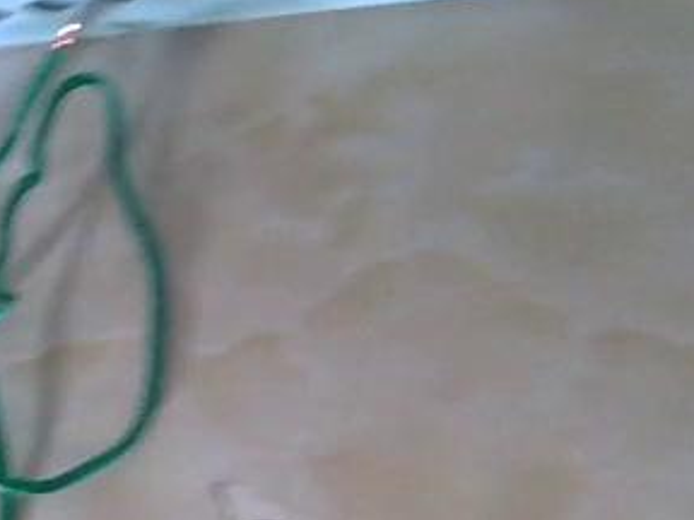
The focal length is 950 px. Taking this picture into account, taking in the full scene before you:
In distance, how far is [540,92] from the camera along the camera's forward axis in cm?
16.3

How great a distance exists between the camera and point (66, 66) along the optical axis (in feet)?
0.63

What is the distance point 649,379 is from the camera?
0.501 feet

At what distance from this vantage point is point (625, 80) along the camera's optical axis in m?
0.16

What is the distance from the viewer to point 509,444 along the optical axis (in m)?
0.16

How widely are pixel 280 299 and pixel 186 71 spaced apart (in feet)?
0.16

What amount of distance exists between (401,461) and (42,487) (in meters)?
0.07

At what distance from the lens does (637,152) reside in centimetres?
15.7

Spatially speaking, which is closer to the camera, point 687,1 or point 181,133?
point 687,1

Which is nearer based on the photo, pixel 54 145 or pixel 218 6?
pixel 218 6

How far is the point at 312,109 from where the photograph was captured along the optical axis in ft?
0.57

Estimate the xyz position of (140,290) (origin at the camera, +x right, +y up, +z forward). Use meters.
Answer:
(-0.040, -0.006, 0.180)

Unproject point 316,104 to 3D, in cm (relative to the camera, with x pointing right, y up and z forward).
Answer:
(-0.6, 2.8, 17.4)

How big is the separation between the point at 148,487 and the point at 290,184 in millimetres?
62

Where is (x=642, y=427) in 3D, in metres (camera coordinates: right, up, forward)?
(0.043, -0.025, 0.152)

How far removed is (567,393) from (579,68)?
52 mm

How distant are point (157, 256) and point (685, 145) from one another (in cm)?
9.2

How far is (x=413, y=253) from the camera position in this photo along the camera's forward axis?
165 mm

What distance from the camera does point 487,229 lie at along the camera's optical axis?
16.2 centimetres

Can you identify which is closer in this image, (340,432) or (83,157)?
(340,432)

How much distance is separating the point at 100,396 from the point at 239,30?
0.08m
